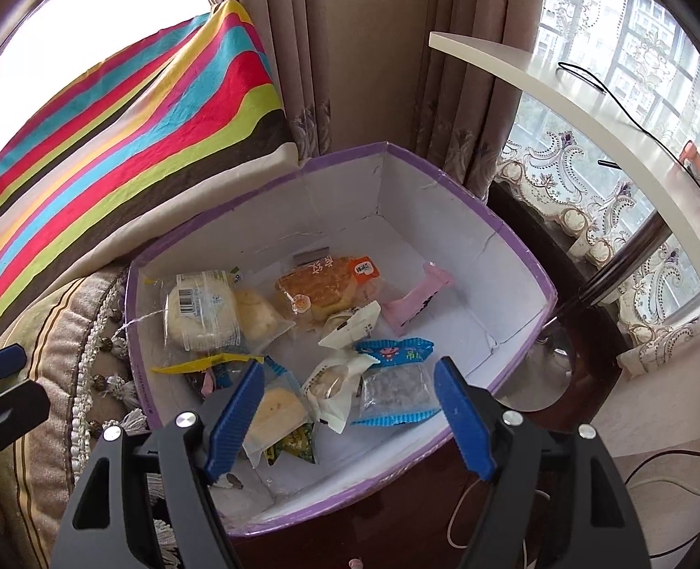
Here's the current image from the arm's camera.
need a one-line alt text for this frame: A two-fingered gripper hovers over an open container of individually packaged snacks beside a colorful striped cloth.
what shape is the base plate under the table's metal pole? Round, like a disc
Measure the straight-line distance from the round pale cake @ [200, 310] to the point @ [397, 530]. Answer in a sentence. I'd say 31.5 in.
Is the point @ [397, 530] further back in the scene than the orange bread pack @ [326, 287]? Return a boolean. true
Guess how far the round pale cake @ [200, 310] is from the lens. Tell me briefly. Looks like 8.2 in.
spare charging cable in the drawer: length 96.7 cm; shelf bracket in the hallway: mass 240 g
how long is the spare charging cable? The spare charging cable is 96.7 cm long.
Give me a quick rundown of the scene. An open white box with purple edging holds an assortment of wrapped snacks, with gripper fingers reaching in from the bottom of the view. A striped multicolored cloth and a tasseled cushion sit to the left. Curtains are behind the box, and a white tabletop is at the upper right.
